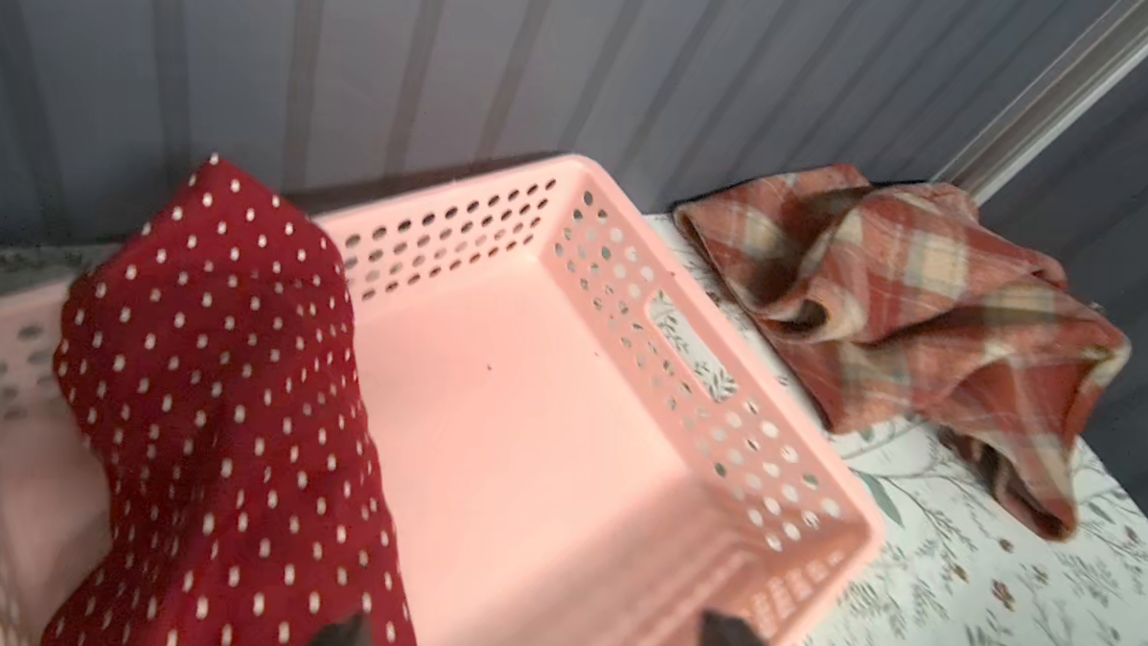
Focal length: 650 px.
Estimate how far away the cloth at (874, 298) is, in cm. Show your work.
True span ≈ 34.3 cm
Edge pixels: (688, 203), (1091, 408)
Span in pixels = √((1091 − 688)² + (408 − 203)²) = 452 px
Depth = focal length × true span / span in pixels = 650 × 34.3 / 452 = 49.3 cm
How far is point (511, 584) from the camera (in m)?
0.313
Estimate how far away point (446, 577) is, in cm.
30.4
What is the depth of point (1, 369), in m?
0.244
